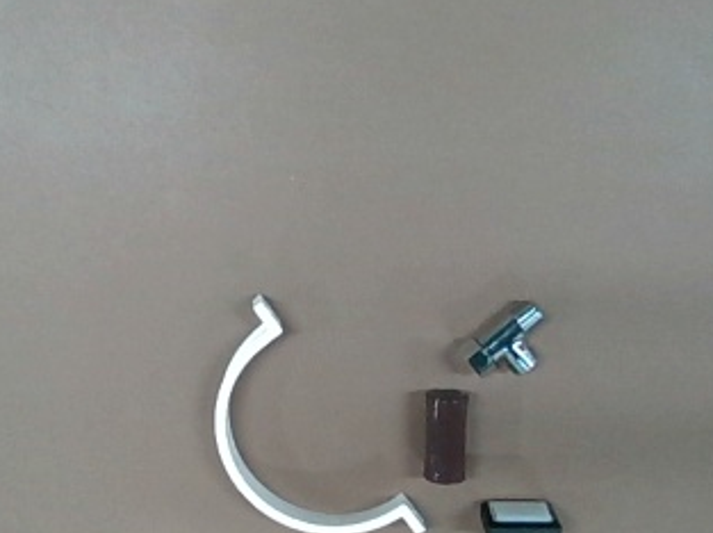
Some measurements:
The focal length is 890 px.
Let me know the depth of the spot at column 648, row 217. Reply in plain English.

The spot at column 648, row 217 sits 61.3 centimeters from the camera.

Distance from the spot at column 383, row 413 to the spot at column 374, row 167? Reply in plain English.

The distance of the spot at column 374, row 167 from the spot at column 383, row 413 is about 17.0 centimeters.

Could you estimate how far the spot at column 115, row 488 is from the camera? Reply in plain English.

The spot at column 115, row 488 sits 62.0 centimeters from the camera.

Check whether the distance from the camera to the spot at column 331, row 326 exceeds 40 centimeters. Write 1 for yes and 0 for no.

1

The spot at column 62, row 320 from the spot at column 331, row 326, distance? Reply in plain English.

Straight-line distance, the spot at column 62, row 320 to the spot at column 331, row 326: 18.9 centimeters.

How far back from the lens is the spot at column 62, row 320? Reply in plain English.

The camera sees the spot at column 62, row 320 at a depth of 60.5 centimeters.

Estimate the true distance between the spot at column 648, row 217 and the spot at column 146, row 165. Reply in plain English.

The 3D distance between the spot at column 648, row 217 and the spot at column 146, row 165 comes to 33.8 centimeters.

